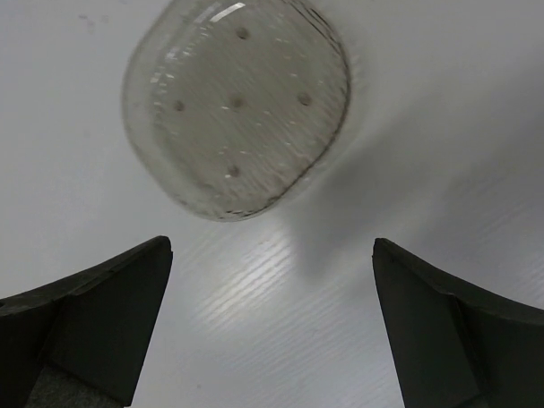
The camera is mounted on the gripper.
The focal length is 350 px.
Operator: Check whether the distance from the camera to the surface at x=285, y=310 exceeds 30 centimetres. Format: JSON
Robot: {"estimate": false}
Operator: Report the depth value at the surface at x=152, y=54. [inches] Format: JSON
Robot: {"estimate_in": 10.1}
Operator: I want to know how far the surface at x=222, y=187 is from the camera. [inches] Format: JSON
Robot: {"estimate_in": 9.5}
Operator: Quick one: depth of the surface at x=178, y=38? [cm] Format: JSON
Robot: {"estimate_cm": 24.9}
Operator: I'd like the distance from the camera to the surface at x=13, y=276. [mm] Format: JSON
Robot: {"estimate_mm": 312}
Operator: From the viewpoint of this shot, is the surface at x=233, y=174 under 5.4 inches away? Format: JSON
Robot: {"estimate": false}
